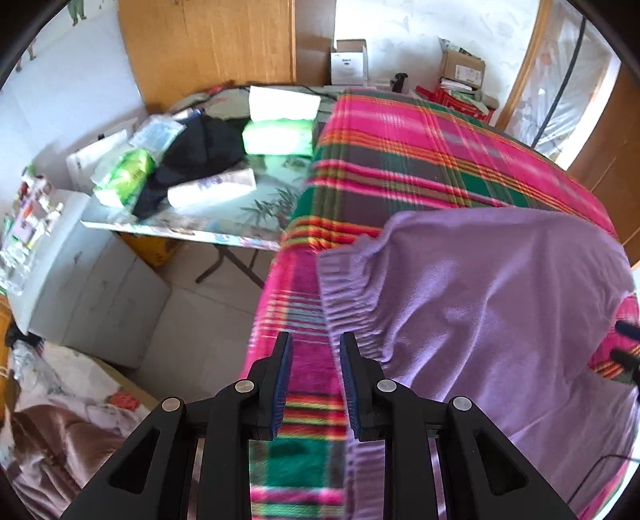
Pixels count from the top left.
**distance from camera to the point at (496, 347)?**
14.1 cm

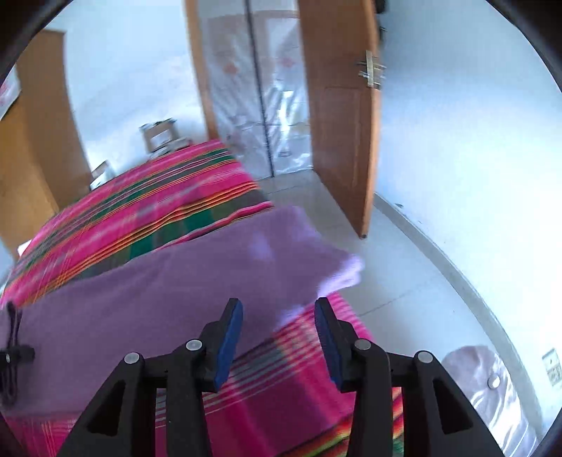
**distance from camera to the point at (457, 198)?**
74.3 cm

